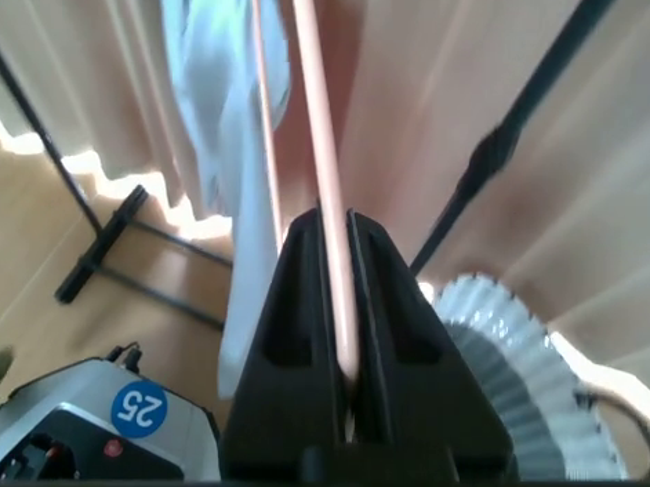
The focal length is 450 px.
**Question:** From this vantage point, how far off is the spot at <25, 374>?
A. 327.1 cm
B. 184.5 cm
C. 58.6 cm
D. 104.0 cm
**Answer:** D. 104.0 cm

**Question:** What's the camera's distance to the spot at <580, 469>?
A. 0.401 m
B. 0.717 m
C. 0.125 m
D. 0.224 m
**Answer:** B. 0.717 m

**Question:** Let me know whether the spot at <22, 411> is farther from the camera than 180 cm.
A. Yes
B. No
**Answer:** B. No

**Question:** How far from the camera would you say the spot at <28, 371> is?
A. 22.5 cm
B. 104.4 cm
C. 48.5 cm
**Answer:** B. 104.4 cm

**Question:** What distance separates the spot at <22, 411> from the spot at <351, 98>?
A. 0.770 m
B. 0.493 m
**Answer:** A. 0.770 m

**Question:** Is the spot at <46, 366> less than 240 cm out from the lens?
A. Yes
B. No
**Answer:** A. Yes

